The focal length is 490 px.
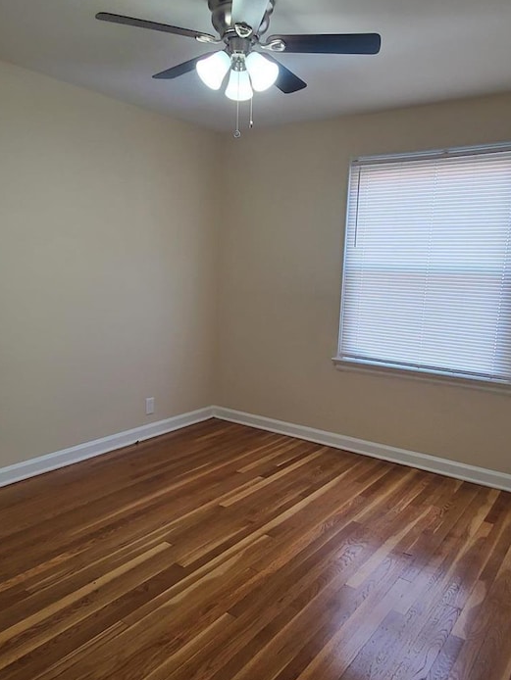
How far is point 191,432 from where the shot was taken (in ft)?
14.3

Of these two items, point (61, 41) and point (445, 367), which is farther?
point (445, 367)

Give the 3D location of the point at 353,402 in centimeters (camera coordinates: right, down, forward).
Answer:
(80, 51, 397)

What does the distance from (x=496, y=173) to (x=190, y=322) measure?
264 centimetres

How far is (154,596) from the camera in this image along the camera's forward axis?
212 cm

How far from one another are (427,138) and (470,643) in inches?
121

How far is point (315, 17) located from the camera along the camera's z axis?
2.31 metres

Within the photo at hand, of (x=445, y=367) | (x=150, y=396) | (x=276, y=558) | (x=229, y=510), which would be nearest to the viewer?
(x=276, y=558)

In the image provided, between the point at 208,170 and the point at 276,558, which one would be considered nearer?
the point at 276,558

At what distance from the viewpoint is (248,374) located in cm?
458

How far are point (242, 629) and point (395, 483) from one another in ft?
5.87

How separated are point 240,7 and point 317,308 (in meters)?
2.50

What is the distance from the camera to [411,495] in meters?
3.21

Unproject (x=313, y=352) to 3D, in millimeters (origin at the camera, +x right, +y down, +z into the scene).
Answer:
(488, 107, 4152)

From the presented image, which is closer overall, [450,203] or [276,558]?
[276,558]

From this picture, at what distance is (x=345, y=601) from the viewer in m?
2.14

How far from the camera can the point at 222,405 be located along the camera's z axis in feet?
15.7

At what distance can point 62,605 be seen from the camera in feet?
6.70

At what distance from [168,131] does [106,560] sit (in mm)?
3198

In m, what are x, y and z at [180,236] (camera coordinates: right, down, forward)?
(-0.63, -0.88, 4.27)

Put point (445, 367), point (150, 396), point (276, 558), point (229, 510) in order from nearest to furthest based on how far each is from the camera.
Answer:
1. point (276, 558)
2. point (229, 510)
3. point (445, 367)
4. point (150, 396)

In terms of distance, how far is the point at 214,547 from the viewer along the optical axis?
8.23ft

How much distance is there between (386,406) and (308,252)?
1.40 meters
